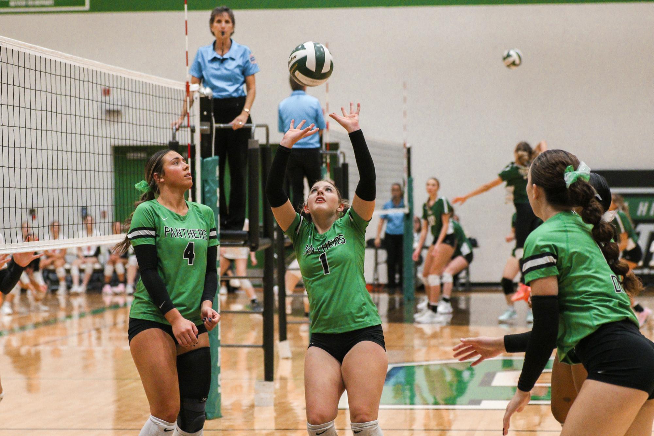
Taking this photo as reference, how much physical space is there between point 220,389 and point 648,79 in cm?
1521

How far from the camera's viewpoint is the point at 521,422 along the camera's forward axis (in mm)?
8461

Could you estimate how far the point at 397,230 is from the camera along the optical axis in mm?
22953

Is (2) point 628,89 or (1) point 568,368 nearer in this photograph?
(1) point 568,368

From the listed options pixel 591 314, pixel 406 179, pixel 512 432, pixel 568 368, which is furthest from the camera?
pixel 406 179

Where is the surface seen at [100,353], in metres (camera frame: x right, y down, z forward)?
(-2.37, 1.41, 13.64)

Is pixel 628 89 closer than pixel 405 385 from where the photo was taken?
No

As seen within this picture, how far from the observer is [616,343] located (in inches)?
162

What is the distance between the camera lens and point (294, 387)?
10547 mm

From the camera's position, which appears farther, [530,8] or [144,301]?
[530,8]

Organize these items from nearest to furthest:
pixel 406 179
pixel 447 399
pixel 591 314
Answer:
pixel 591 314 → pixel 447 399 → pixel 406 179

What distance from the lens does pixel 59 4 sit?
24.5 m

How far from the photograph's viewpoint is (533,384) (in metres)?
4.41

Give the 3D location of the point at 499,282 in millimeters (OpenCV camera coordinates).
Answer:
(3141, 1183, 23812)

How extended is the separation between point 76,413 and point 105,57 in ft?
55.2

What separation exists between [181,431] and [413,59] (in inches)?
736

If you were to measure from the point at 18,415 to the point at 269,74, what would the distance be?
16114mm

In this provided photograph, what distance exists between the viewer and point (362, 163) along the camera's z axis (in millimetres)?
5840

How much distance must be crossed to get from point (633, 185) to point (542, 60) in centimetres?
285

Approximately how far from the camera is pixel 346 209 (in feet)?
22.4

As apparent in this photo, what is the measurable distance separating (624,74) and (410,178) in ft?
16.2

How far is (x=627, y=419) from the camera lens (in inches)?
159

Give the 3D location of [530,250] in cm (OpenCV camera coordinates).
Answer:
(67, 11, 430)
